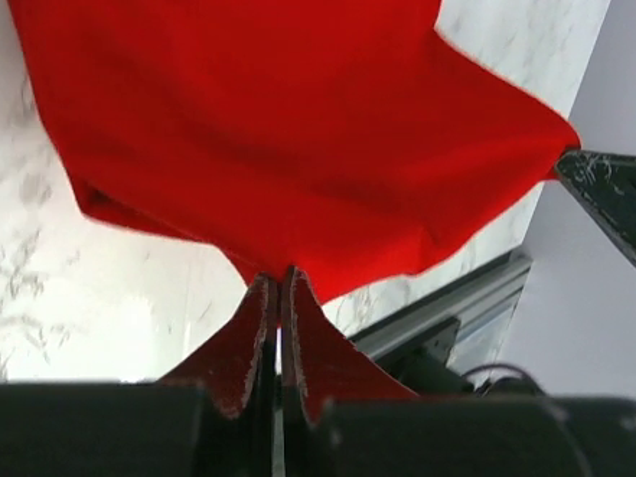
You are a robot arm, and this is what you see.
Comparing the spot at pixel (9, 453) and the spot at pixel (296, 322), the more distant object is the spot at pixel (296, 322).
The camera is separated from the spot at pixel (551, 156) by 280 mm.
Along the camera's viewing axis, the spot at pixel (111, 107) is 199 mm out.
The range from the camera to the spot at pixel (381, 363) is 513 mm.
In camera coordinates, the spot at pixel (192, 251) has a depth of 285 mm.
The depth at the spot at pixel (522, 46) is 477 mm.
